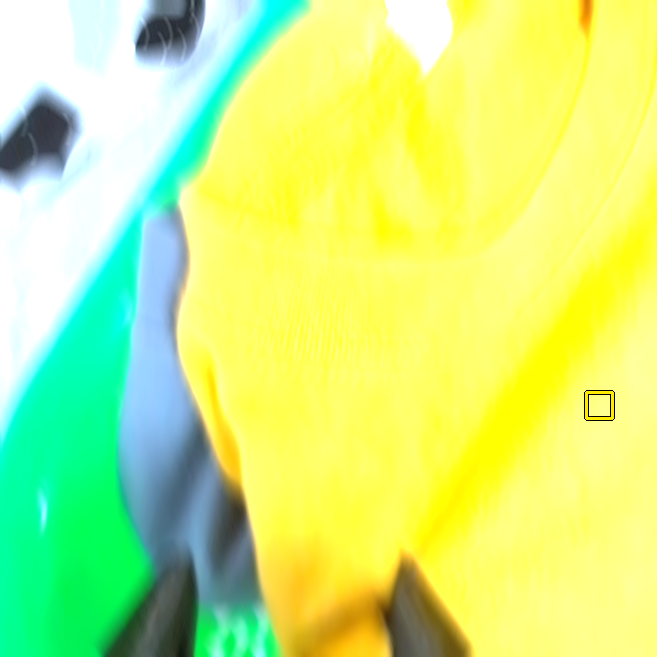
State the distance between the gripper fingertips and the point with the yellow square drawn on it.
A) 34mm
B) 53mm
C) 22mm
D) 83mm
D)
